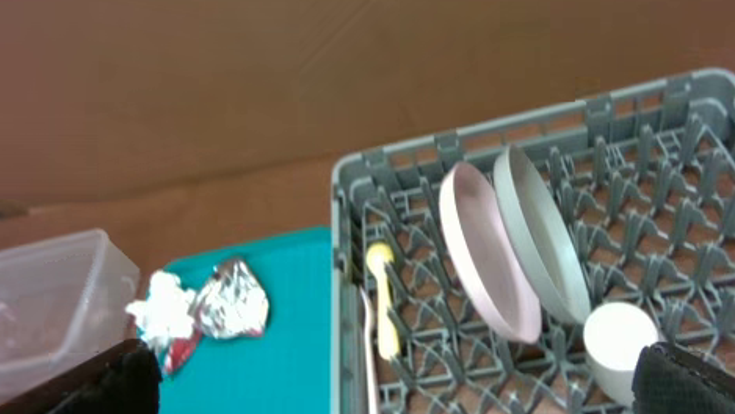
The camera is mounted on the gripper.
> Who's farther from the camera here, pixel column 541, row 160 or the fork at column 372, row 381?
Pixel column 541, row 160
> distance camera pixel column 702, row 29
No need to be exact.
Around 61 cm
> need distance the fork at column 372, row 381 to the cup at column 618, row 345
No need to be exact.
Around 25 cm
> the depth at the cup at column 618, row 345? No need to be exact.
Around 41 cm
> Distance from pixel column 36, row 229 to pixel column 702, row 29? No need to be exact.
Around 112 cm
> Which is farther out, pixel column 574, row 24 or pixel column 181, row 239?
Pixel column 181, row 239
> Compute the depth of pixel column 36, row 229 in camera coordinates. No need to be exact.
Around 96 cm
